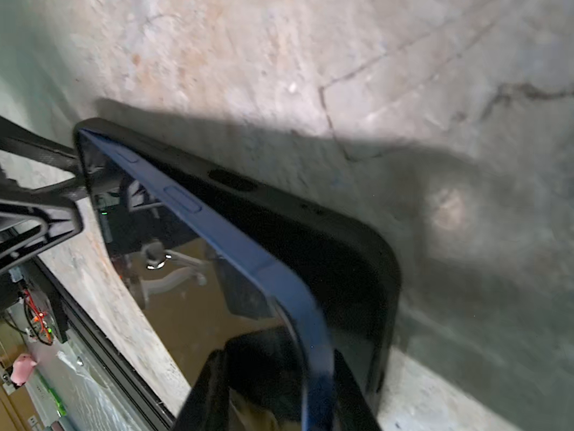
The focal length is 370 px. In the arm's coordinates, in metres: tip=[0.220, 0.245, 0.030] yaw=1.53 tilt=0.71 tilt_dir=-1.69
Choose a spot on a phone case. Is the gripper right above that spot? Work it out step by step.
Phone case: pixel (346, 252)
Spot straight below the gripper: (321, 310)
Gap right in the picture ≈ 0.011 m
Gap up in the picture ≈ 0.030 m
Picture right, in the arm's axes = (cos(yaw), sin(yaw)) = (cos(1.53), sin(1.53)) = (0.041, 0.999)
Picture up, in the arm's axes = (-sin(yaw), cos(yaw)) = (-0.999, 0.041)
Move = gap right * picture right + gap up * picture up = 0.011 * (0.041, 0.999) + 0.030 * (-0.999, 0.041) = (-0.030, 0.012) m
Goal = tip + move = (0.220, 0.245) + (-0.030, 0.012) = (0.190, 0.257) m
Length of the move = sqrt((-0.030)^2 + 0.012^2) = 0.032 m
Lined up (within 0.02 m)? 0.032 >= 0.02, so no
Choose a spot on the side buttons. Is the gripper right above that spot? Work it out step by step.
Side buttons: pixel (183, 199)
Spot straight below the gripper: (321, 310)
Gap right in the picture ≈ -0.032 m
Gap up in the picture ≈ 0.034 m
Picture right, in the arm's axes = (cos(yaw), sin(yaw)) = (cos(1.53), sin(1.53)) = (0.041, 0.999)
Picture up, in the arm's axes = (-sin(yaw), cos(yaw)) = (-0.999, 0.041)
Move = gap right * picture right + gap up * picture up = -0.032 * (0.041, 0.999) + 0.034 * (-0.999, 0.041) = (-0.035, -0.031) m
Goal = tip + move = (0.220, 0.245) + (-0.035, -0.031) = (0.185, 0.214) m
Length of the move = sqrt((-0.035)^2 + (-0.031)^2) = 0.047 m
Lined up (within 0.02 m)? 0.047 >= 0.02, so no
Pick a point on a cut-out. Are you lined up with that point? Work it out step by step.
Cut-out: pixel (232, 179)
Spot straight below the gripper: (321, 310)
Gap right in the picture ≈ -0.031 m
Gap up in the picture ≈ 0.034 m
Picture right, in the arm's axes = (cos(yaw), sin(yaw)) = (cos(1.53), sin(1.53)) = (0.041, 0.999)
Picture up, in the arm's axes = (-sin(yaw), cos(yaw)) = (-0.999, 0.041)
Move = gap right * picture right + gap up * picture up = -0.031 * (0.041, 0.999) + 0.034 * (-0.999, 0.041) = (-0.035, -0.030) m
Goal = tip + move = (0.220, 0.245) + (-0.035, -0.030) = (0.185, 0.215) m
Length of the move = sqrt((-0.035)^2 + (-0.030)^2) = 0.046 m
Lined up (within 0.02 m)? 0.046 >= 0.02, so no
